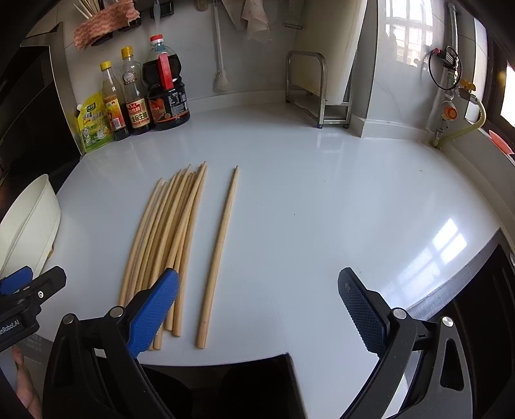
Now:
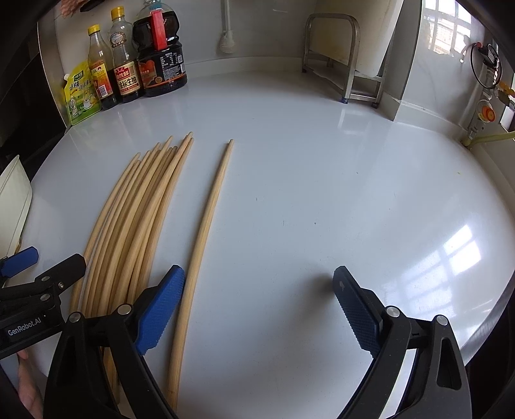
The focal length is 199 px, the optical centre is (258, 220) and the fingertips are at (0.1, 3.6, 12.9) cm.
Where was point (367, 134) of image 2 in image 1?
[342, 152]
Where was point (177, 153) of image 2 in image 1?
[197, 177]
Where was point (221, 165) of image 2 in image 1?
[231, 187]
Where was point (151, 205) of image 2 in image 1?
[183, 218]
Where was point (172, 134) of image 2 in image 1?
[190, 162]
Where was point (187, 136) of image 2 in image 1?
[203, 164]
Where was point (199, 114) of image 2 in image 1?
[207, 147]
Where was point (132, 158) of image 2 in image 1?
[156, 182]
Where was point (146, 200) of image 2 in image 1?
[178, 214]
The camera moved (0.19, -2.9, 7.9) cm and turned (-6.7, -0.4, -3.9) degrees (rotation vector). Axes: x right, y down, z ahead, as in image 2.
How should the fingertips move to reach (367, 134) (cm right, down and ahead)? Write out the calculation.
Match in image 1: (342, 152)
Lens distortion: too large to triangulate
Estimated depth ≈ 21.6 cm
Right of the camera ≈ 14.4 cm
Down from the camera ≈ -11.3 cm
From the fingertips = (right, down, depth) - fingertips = (14.4, -11.3, 21.6) - (0.1, 3.6, 12.9) = (14.3, -14.9, 8.7) cm
Would closing now pinch that exact spot? no
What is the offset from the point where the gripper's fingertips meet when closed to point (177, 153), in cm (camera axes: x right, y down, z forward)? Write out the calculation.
Match in image 1: (197, 177)
Lens distortion: too large to triangulate
Estimated depth ≈ 17.2 cm
Right of the camera ≈ -7.8 cm
Down from the camera ≈ -6.4 cm
From the fingertips = (right, down, depth) - fingertips = (-7.8, -6.4, 17.2) - (0.1, 3.6, 12.9) = (-7.9, -10.0, 4.3) cm
Would closing now pinch that exact spot? no
